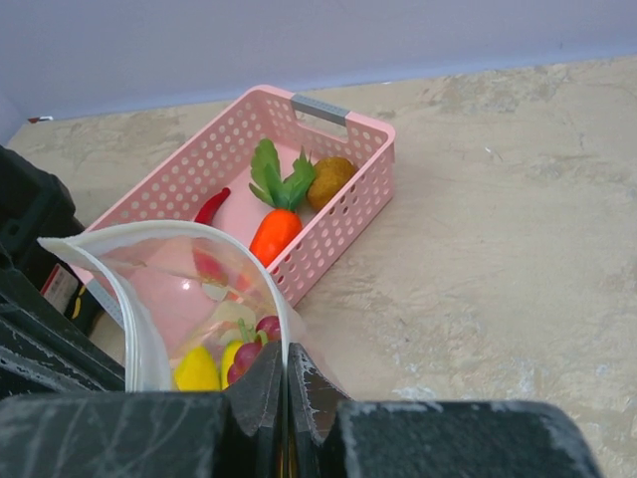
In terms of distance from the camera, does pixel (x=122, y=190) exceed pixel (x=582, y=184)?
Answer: yep
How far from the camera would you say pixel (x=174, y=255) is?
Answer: 0.162m
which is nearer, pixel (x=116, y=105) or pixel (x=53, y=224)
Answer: pixel (x=53, y=224)
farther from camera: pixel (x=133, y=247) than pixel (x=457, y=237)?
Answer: nope
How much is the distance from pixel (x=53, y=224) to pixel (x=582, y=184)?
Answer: 0.525m
